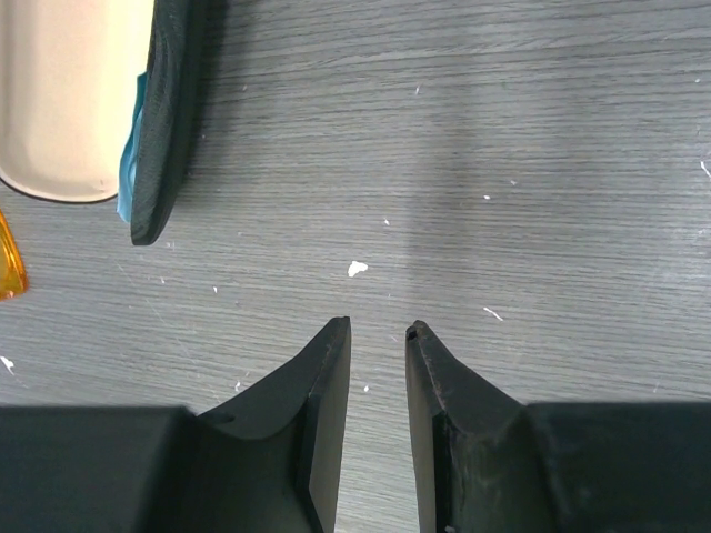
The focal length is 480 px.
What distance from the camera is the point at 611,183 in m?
0.175

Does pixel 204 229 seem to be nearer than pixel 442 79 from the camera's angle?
No

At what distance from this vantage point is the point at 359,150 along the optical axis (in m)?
0.208

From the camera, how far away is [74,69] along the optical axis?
0.750 ft

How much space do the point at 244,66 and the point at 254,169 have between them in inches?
1.79

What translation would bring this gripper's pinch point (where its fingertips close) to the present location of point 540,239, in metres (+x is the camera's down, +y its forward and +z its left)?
(-0.031, 0.041, -0.069)

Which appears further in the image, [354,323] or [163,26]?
[354,323]

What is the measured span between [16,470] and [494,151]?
18.3 cm

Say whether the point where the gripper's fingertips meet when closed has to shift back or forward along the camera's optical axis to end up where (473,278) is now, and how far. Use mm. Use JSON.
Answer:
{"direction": "forward", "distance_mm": 56}

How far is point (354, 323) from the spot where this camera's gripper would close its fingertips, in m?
0.085

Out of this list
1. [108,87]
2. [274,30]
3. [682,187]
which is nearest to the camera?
[682,187]

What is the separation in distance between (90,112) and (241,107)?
0.245 feet

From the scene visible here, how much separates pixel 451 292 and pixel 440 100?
81mm

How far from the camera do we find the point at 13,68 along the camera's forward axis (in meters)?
0.217

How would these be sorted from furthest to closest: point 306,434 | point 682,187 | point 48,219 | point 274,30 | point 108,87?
point 48,219 → point 108,87 → point 274,30 → point 682,187 → point 306,434

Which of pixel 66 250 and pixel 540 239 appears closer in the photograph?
pixel 540 239

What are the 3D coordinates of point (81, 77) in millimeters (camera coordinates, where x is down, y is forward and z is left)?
(-88, 230, 127)

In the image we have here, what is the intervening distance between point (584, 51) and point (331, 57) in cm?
9.9

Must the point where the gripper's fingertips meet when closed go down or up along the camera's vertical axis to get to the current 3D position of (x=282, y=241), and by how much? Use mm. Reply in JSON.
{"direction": "up", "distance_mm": 32}

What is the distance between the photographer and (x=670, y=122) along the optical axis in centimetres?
16.2

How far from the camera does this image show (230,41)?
21.7 cm

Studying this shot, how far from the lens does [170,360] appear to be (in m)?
0.287

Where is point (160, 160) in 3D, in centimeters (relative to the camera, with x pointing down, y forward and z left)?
(-4.2, 19.5, 7.7)

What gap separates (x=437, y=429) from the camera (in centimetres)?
7.0

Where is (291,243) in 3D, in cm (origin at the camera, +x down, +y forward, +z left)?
(-1.1, 23.4, 3.0)

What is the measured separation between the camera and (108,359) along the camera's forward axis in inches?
12.07

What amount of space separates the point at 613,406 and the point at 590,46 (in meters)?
0.172
